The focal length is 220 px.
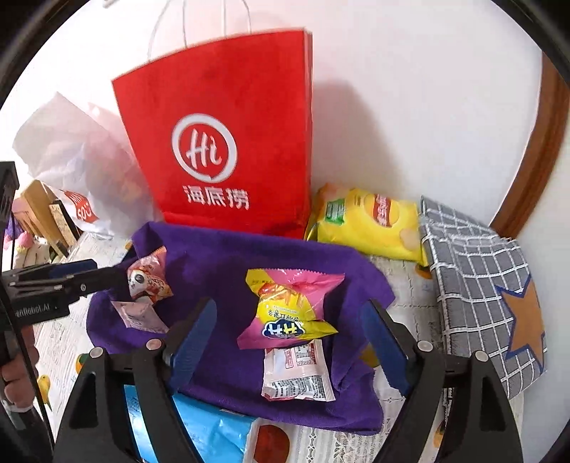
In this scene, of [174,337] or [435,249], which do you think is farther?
[435,249]

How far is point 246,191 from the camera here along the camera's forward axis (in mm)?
244

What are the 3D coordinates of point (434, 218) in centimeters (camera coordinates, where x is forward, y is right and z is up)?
(30.9, 24.2, 4.0)

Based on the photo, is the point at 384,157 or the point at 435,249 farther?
the point at 384,157

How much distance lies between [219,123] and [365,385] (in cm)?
28.9

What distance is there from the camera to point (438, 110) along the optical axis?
236mm

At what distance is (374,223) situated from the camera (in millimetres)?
293

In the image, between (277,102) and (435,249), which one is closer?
(277,102)

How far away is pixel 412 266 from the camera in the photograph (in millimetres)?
291

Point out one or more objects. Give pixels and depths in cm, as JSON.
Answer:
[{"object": "yellow-pink chip bag", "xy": [292, 303], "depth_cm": 19.2}, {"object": "yellow chip bag", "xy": [367, 221], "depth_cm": 29.3}, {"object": "panda packet", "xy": [146, 281], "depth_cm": 21.8}, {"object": "small pink packet", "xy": [139, 315], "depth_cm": 19.8}, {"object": "purple cloth", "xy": [221, 281], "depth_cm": 27.8}, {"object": "red paper bag", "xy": [228, 150], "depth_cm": 20.7}]

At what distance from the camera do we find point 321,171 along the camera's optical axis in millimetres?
352

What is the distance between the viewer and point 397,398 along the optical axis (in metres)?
0.174

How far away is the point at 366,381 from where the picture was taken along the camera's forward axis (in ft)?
0.555

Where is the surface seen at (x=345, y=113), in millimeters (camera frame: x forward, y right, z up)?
(276, 82, 190)

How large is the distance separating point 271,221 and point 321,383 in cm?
19.2

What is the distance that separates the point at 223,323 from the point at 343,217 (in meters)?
0.206

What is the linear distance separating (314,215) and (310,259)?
0.064 metres

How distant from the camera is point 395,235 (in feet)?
0.944
